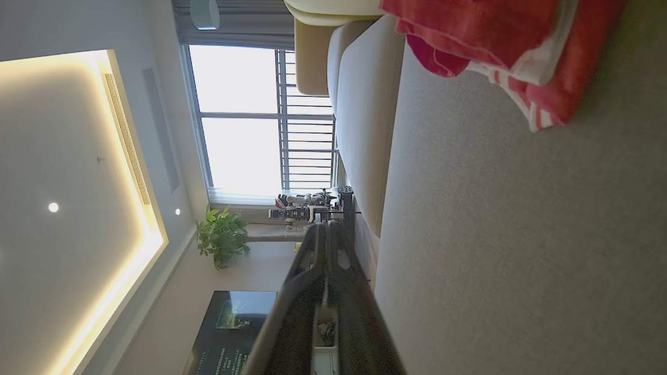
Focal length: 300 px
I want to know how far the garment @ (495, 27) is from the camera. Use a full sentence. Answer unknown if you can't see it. From where the picture was taken, the garment @ (495, 27) is about 0.4 feet away.
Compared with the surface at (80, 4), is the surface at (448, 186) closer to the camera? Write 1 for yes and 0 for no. 1
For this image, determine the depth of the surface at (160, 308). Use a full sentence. The distance from the camera to the surface at (160, 308) is 10.0 feet.
